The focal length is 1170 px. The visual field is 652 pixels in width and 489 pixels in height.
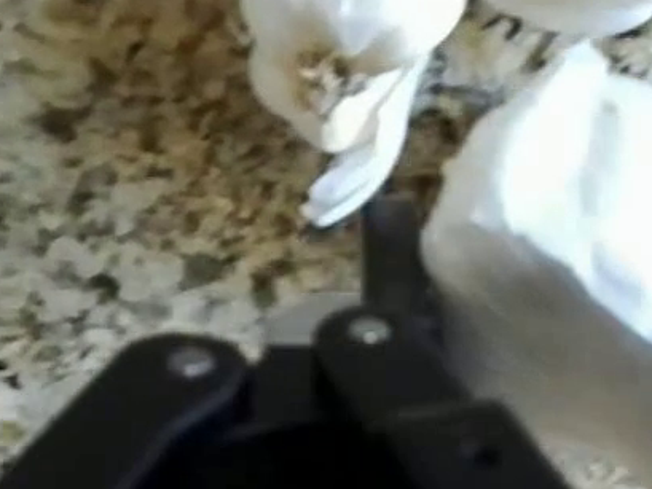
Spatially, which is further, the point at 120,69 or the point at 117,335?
the point at 117,335

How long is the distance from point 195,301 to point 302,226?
0.118 feet

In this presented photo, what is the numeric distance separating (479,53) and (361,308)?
13.9 centimetres

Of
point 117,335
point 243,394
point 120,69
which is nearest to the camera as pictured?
point 243,394

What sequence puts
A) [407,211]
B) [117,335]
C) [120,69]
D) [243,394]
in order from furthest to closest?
[117,335]
[120,69]
[407,211]
[243,394]

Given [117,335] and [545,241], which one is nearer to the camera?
[545,241]

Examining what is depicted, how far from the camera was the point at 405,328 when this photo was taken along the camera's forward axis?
12.6 centimetres

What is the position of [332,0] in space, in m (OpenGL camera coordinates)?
(0.001, 0.044, -0.210)

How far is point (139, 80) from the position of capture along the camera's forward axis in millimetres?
264

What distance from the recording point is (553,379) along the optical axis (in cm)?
13.6

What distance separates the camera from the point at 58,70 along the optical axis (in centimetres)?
26.3

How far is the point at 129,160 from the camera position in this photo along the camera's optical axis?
27.6 cm

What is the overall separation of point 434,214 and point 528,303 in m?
0.016

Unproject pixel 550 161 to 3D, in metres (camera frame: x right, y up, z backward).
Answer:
(0.026, 0.010, -0.135)

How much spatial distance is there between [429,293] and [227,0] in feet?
0.434

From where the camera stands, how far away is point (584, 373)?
0.133m

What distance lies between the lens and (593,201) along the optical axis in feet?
0.430

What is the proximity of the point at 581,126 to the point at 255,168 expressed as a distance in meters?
0.143

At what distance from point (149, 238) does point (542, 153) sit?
0.168m

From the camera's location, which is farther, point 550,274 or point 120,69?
point 120,69

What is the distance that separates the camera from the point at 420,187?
0.277 m

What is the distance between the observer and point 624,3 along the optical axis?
21.1cm

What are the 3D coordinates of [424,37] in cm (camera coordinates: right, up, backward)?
(1.8, 3.8, -21.0)
